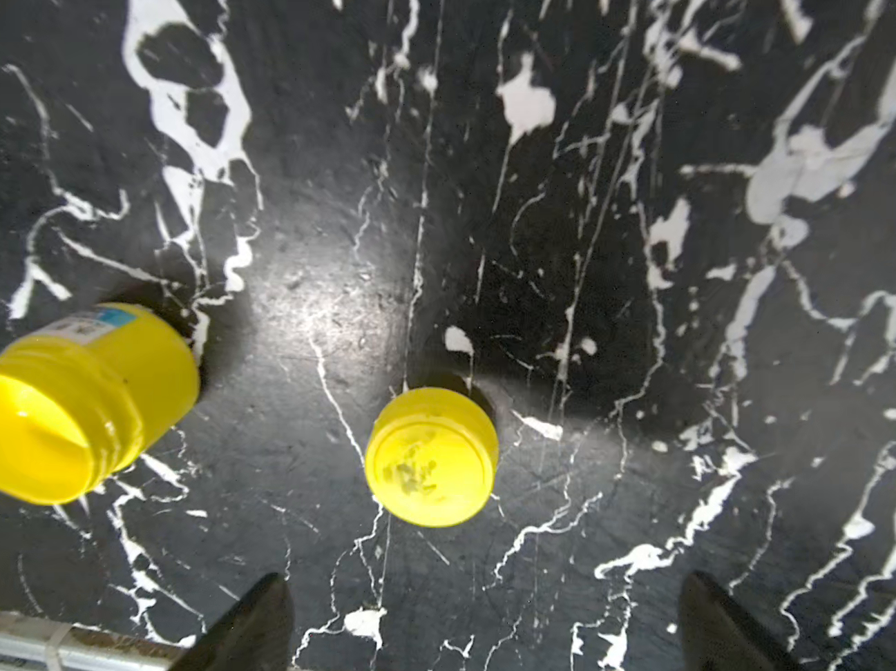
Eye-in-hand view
Q: Which one, up or down in the camera frame, makes the tool point straight at the paint jar at (67, 404)?
A: up
Q: Along the gripper's forward direction, how far do the fingertips have left to the paint jar at (67, 404)?
A: 1.2 centimetres
Q: Is it a move to the right to line the TCP up with the paint jar at (67, 404)? Yes or no?
A: no
